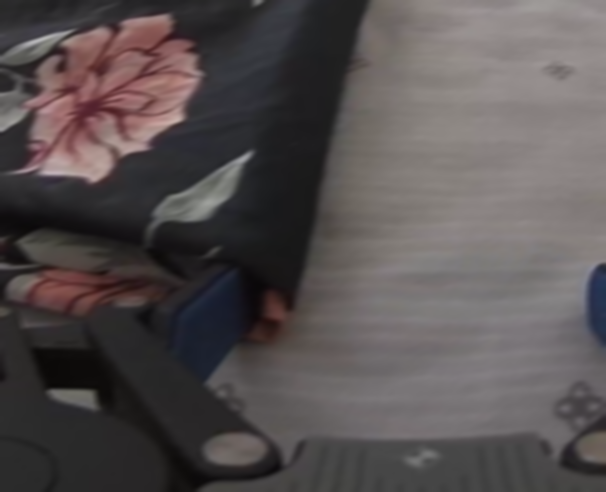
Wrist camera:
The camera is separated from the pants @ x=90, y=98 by 22.8 cm.
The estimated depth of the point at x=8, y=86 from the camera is 23.7 cm.
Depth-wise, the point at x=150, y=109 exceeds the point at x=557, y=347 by 6.7 cm.
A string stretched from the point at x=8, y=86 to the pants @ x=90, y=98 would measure 4.3 cm.
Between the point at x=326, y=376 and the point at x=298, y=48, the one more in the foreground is the point at x=326, y=376.
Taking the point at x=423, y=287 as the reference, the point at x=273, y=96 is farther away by 3.5 cm.
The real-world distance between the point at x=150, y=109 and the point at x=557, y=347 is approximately 15.5 cm.
